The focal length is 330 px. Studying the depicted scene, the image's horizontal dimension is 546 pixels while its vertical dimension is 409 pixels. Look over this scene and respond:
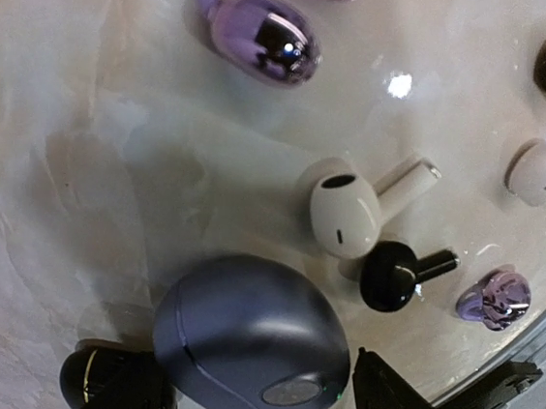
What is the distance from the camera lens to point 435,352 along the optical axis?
0.404 feet

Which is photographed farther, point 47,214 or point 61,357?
point 61,357

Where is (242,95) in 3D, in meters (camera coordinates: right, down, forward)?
(-0.006, -0.021, 0.060)

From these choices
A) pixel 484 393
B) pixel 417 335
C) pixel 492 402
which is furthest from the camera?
pixel 492 402

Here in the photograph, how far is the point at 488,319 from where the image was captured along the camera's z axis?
0.099m

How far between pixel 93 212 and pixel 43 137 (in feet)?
0.072

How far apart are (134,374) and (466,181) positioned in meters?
0.101

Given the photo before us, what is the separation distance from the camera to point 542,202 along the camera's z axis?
0.069 metres

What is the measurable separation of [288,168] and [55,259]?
0.070m

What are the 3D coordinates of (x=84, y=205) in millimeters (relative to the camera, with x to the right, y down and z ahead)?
(-46, 0, 71)

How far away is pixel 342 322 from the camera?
0.102 metres

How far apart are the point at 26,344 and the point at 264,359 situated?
4.50 inches

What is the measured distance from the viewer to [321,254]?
84mm

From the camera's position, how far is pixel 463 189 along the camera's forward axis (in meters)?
0.076

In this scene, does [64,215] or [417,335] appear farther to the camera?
[417,335]

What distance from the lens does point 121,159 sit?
0.065 m

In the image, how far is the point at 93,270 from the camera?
0.271 ft

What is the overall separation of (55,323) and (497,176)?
15.0 centimetres

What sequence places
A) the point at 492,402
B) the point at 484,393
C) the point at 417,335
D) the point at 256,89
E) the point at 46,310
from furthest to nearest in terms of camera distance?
the point at 492,402
the point at 484,393
the point at 417,335
the point at 46,310
the point at 256,89

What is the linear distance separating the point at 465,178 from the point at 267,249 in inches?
2.13

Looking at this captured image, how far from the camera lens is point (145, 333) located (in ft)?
0.326

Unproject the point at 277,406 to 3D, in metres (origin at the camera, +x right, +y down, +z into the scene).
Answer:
(0.002, 0.053, 0.076)
